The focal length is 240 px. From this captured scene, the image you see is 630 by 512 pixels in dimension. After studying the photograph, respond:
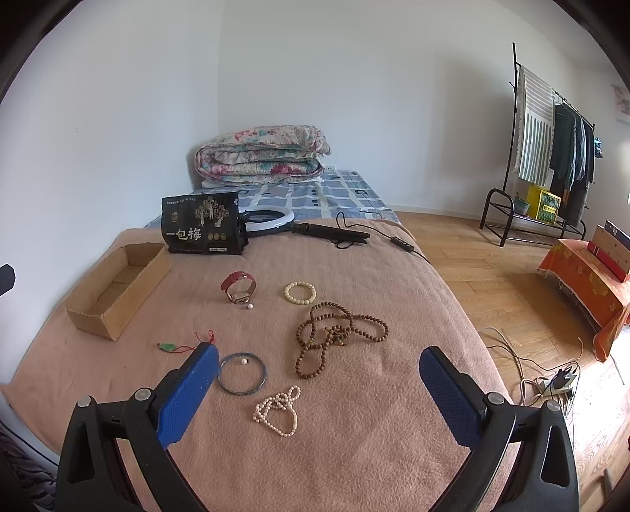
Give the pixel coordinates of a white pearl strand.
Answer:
(278, 410)

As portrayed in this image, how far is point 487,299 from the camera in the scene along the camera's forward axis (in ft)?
3.099

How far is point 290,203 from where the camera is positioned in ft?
3.124

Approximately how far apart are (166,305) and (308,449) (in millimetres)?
368

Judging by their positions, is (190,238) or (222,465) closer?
(222,465)

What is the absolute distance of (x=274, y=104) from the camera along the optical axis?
138.4cm

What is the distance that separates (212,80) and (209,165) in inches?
29.39

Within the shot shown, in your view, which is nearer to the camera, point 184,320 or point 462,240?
point 184,320

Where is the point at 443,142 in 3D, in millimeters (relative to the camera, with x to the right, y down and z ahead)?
(1005, -1041, 1524)

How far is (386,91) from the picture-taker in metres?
1.335

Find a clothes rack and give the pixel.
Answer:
[551,158]

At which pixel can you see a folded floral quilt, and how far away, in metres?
[262, 158], 1.175 metres

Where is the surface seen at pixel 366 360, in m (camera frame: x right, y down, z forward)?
(0.071, 0.124, 0.327)

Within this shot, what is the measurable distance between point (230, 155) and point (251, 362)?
1185 mm

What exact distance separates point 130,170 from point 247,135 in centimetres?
64.8

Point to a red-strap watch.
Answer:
(238,288)

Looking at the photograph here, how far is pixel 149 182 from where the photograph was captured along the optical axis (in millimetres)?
811

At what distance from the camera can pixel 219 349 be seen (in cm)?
33.1

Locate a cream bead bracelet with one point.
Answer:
(300, 292)

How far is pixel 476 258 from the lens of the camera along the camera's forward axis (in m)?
1.264

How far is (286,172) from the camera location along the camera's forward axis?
122.6 cm

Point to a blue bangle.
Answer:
(241,372)
